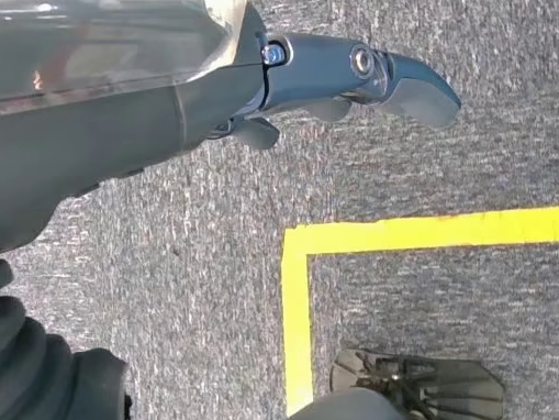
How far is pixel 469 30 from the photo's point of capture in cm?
28.3

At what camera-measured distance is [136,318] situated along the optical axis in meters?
0.378

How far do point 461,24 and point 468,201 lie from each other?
0.357 ft

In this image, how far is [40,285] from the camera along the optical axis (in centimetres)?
41.9

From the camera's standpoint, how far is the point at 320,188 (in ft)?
1.048

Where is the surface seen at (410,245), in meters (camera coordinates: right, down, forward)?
(0.083, 0.023, 0.293)

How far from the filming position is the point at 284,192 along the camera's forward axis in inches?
13.00

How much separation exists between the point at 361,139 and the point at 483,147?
3.02 inches

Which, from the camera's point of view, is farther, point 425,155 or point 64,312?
point 64,312

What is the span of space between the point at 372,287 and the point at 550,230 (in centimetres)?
11.3

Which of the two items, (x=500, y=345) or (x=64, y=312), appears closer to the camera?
(x=500, y=345)

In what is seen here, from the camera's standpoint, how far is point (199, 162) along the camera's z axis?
36.0 centimetres

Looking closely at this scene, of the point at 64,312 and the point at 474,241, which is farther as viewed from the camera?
the point at 64,312

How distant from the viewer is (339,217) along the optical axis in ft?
1.026

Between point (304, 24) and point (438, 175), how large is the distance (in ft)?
0.454

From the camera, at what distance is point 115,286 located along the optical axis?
0.387 meters

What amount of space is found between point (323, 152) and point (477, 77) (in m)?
0.107

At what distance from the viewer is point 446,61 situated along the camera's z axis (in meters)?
0.289

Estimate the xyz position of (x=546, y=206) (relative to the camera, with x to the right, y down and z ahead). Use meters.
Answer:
(0.156, -0.003, 0.260)

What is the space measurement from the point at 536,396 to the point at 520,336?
0.117 ft

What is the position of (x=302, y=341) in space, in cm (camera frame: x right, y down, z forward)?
(1.6, 8.9, 32.0)
